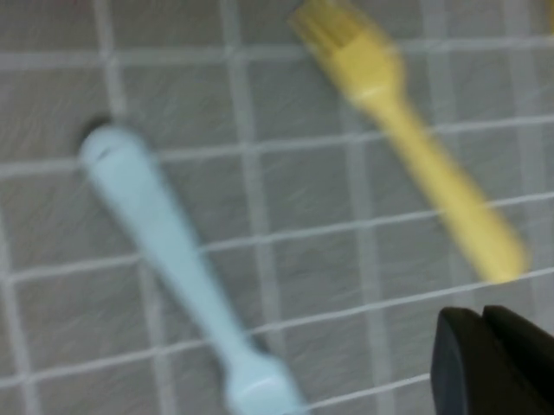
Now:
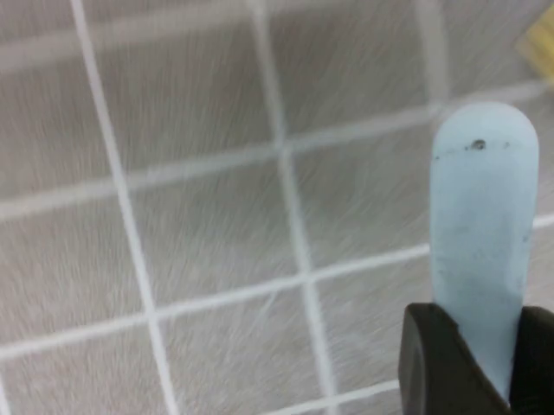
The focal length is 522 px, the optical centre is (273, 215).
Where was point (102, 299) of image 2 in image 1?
out of view
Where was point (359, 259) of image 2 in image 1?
[198, 149]
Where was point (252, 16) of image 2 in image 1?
out of view
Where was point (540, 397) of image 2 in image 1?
on the gripper
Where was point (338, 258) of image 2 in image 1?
[180, 145]
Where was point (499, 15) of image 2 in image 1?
out of view
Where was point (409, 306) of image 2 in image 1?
on the gripper
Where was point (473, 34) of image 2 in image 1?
out of view
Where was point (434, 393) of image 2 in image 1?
on the gripper
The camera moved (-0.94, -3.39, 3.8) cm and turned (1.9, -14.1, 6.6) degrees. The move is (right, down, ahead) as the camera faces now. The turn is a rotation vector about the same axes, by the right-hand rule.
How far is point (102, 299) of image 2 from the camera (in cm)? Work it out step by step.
Match in image 1: out of view, so can't triangulate
Estimated depth ≈ 16.1 cm
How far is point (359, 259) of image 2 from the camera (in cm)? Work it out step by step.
Match in image 1: (198, 149)
Lens distortion: small
With the camera's turn undone = (198, 149) rotated by (-1.9, 14.1, -6.6) degrees = (321, 169)
Parallax in y = 169 - 259 = -90 px
Pixels from centre = 169 - 215 = -46 px
Depth = (focal length * move down - pixels from centre * move ahead) / parallax = (522 * (-3.39) - (-46) * 3.8) / (-90) = (-1769.58 - (-174.8)) / (-90) = -1594.78 / (-90) = 17.7 cm
